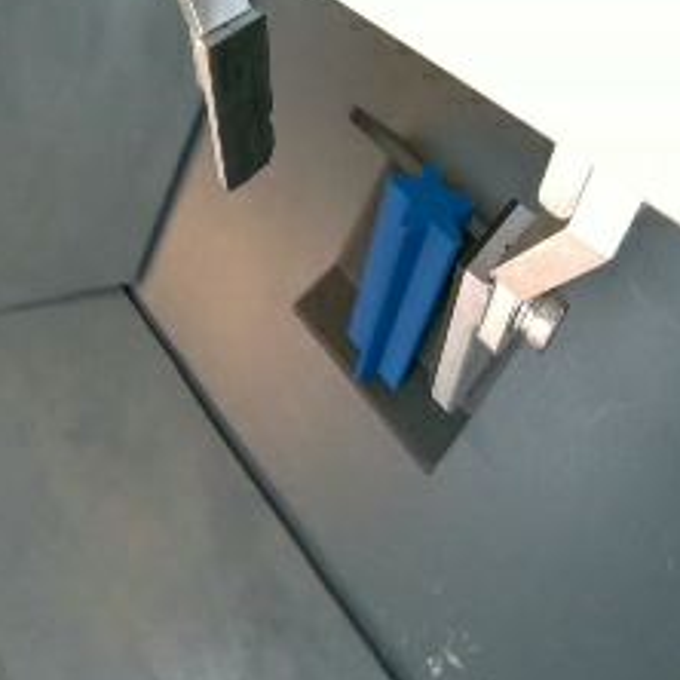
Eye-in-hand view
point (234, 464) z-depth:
384 millimeters.
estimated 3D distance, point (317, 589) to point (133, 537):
145 millimeters.
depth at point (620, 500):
276 millimeters.
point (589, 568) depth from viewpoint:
286 millimeters.
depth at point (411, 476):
331 millimeters.
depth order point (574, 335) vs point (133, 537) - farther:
Point (133, 537).
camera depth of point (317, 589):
355 millimeters.
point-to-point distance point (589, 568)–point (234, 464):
254 millimeters.
